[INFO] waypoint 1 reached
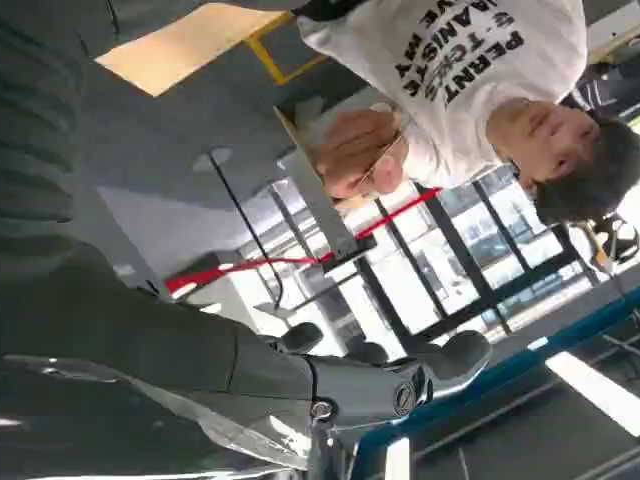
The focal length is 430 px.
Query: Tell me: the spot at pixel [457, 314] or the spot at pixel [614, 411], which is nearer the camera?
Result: the spot at pixel [614, 411]
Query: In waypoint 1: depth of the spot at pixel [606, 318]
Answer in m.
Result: 3.32 metres
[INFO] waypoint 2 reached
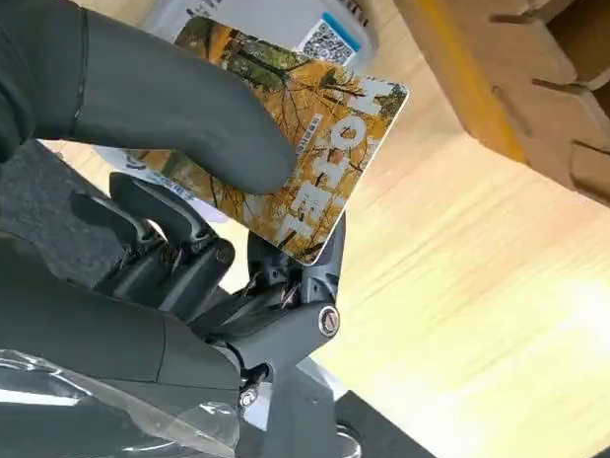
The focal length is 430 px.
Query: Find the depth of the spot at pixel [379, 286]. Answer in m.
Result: 0.31 metres
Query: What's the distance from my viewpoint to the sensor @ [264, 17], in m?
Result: 0.18 metres
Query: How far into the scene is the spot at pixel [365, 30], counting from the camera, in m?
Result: 0.20 metres
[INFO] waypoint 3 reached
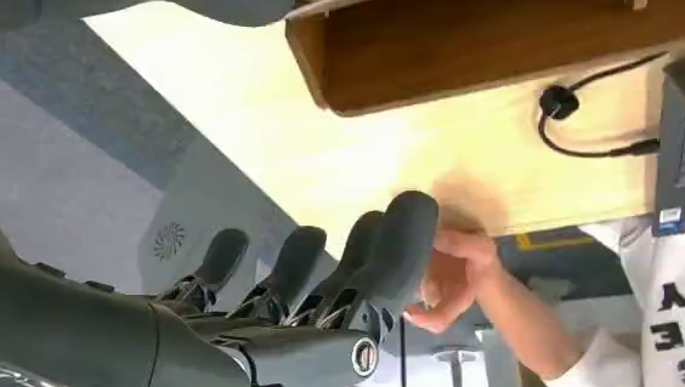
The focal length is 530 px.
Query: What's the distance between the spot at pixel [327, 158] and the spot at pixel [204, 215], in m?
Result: 0.81 metres
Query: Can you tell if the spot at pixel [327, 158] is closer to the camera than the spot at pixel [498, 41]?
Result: no
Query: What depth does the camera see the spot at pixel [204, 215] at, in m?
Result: 1.21 metres
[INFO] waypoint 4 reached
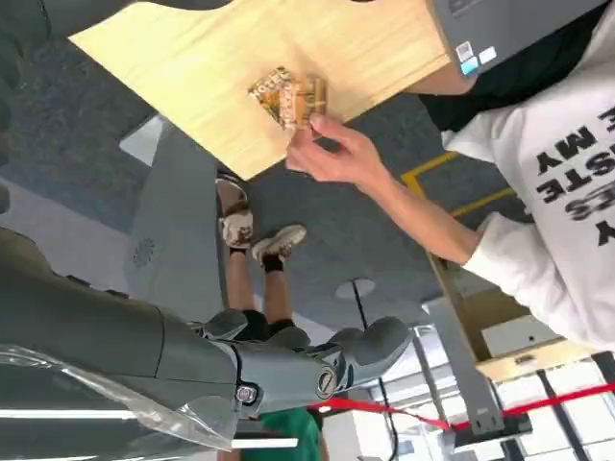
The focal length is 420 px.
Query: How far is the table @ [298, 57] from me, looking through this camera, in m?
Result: 0.49 metres
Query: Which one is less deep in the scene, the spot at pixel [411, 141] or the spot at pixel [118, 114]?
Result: the spot at pixel [118, 114]
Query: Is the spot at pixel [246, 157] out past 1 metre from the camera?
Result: no
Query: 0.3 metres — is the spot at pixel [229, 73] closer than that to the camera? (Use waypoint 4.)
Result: no
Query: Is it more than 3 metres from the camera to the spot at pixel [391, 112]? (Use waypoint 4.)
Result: no
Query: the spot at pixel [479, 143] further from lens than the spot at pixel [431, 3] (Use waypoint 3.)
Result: yes
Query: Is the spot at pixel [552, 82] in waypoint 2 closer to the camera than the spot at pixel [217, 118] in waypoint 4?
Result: yes
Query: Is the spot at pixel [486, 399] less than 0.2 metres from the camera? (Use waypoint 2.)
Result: no
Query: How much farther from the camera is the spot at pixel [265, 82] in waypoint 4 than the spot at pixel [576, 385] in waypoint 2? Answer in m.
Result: 0.10 metres
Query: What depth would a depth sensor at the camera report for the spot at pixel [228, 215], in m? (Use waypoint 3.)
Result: 1.20 metres
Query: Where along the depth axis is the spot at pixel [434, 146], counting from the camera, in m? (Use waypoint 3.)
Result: 0.45 metres
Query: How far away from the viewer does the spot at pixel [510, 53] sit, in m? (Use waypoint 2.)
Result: 0.16 metres
